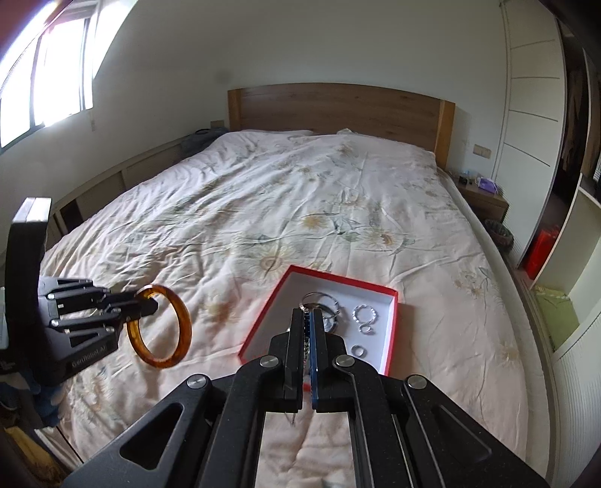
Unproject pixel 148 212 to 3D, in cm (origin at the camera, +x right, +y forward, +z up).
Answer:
(-58.4, 70.2, 16.2)

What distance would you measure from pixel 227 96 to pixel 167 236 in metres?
1.761

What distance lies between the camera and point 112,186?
48.48 inches

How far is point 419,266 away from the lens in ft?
1.556

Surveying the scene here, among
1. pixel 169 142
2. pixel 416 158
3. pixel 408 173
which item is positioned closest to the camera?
pixel 408 173

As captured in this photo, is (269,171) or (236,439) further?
(269,171)

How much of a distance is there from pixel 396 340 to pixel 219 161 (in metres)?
1.270

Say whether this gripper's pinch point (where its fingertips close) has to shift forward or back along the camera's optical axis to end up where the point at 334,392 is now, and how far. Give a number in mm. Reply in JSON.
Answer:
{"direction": "back", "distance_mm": 62}

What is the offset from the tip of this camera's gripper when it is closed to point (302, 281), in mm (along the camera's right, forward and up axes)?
(-8, 306, -12)

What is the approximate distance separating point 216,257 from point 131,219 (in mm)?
477

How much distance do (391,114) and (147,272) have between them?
1.770 metres

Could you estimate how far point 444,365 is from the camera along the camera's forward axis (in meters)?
0.286

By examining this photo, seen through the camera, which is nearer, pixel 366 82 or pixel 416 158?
pixel 416 158

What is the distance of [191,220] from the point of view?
2.132 ft

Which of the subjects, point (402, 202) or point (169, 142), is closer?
point (402, 202)

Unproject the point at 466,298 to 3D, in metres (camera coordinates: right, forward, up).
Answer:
(0.325, 0.383, -0.086)

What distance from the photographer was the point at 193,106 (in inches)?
66.92

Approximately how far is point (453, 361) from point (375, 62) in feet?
6.179

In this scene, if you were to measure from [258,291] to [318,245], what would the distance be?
7.41 inches

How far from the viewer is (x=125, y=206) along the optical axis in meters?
0.773

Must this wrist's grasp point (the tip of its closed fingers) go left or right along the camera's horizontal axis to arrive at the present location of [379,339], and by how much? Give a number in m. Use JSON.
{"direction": "right", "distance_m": 0.120}

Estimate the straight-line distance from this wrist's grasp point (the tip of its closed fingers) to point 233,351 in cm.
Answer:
26.5

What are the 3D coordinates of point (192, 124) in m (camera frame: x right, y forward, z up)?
(-1.116, 1.794, 1.284)

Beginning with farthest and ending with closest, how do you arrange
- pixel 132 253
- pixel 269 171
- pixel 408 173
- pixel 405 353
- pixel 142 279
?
pixel 408 173, pixel 269 171, pixel 132 253, pixel 142 279, pixel 405 353

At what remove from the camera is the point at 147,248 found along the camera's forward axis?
52.5cm

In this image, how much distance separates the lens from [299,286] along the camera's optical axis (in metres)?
0.432

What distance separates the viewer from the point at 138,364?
28.6cm
